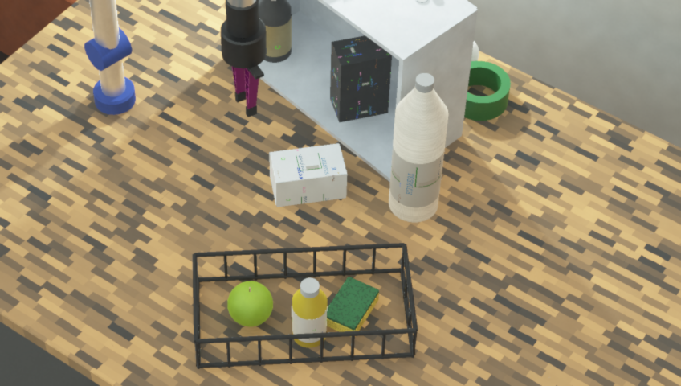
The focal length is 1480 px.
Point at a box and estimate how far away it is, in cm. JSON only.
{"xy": [359, 79], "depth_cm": 266.1}
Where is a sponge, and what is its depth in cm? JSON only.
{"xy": [352, 305], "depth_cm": 244.2}
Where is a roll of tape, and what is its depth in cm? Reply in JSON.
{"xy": [491, 102], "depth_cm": 272.3}
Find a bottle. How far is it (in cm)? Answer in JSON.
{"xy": [417, 152], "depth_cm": 245.7}
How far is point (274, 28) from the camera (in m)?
2.76
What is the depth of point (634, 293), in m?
2.51
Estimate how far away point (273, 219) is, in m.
2.59
